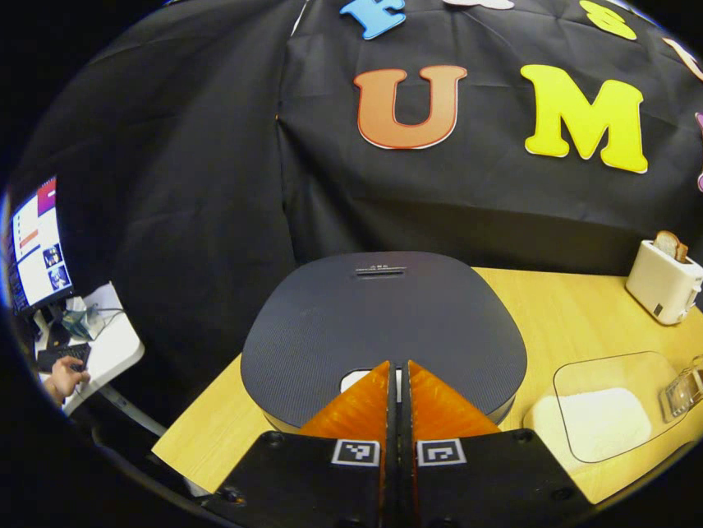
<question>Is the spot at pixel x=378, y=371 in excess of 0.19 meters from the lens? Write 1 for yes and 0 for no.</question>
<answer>0</answer>
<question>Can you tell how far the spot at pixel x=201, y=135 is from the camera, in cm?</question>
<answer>57.4 centimeters</answer>
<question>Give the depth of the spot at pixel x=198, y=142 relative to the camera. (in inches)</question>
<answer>22.8 inches</answer>
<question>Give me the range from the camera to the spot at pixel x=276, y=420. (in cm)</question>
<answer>11.4 centimeters</answer>
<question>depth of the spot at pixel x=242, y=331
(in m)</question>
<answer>0.860 meters</answer>
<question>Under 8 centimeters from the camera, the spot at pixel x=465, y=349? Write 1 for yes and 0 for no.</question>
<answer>0</answer>
